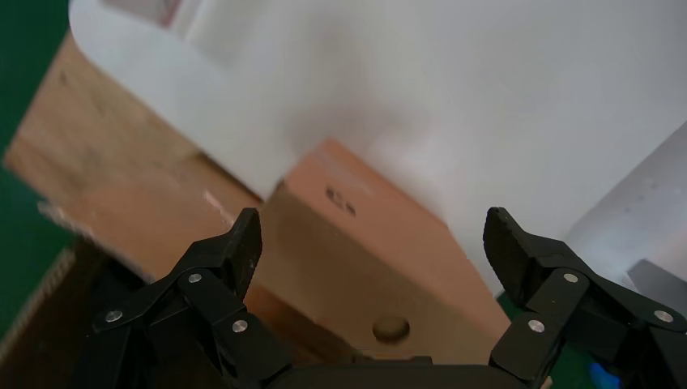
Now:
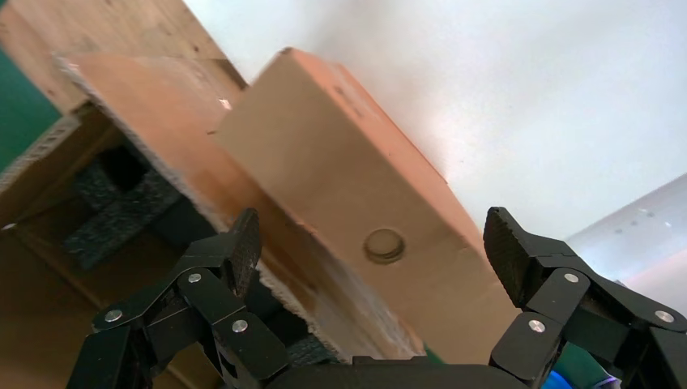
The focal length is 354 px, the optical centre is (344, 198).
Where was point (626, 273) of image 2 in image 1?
[650, 248]
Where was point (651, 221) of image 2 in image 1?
[658, 192]
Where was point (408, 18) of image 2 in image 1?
[352, 78]
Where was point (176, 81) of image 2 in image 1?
[156, 190]
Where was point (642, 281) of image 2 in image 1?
[668, 253]
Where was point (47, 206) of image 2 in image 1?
[71, 317]
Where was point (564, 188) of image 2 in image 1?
[542, 191]
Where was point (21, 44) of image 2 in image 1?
[34, 167]
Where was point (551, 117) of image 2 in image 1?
[508, 131]
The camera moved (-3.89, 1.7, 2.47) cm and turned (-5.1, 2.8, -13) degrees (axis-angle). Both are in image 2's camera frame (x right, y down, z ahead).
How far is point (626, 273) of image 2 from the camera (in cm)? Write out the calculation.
Same point in image 1: (650, 248)
Lens distortion: small
Without the rotation = (650, 248) rotated by (5.1, -2.8, 13) degrees = (602, 277)
Disparity in x = 602 − 626 = -24 px
Pixels from centre = 602 − 344 = 258 px
Depth = (focal length × move right − pixels from centre × move ahead) / disparity = (354 × (-3.89) − 258 × 2.47) / (-24) = (-1377.06 − 637.26) / (-24) = -2014.32 / (-24) = 83.9 cm
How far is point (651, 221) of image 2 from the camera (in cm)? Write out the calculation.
Same point in image 1: (658, 192)
Lens distortion: small
Without the rotation = (658, 192) rotated by (5.1, -2.8, 13) degrees = (625, 228)
Disparity in x = 625 − 651 = -26 px
Pixels from centre = 625 − 344 = 281 px
Depth = (focal length × move right − pixels from centre × move ahead) / disparity = (354 × (-3.89) − 281 × 2.47) / (-26) = (-1377.06 − 694.07) / (-26) = -2071.13 / (-26) = 79.7 cm
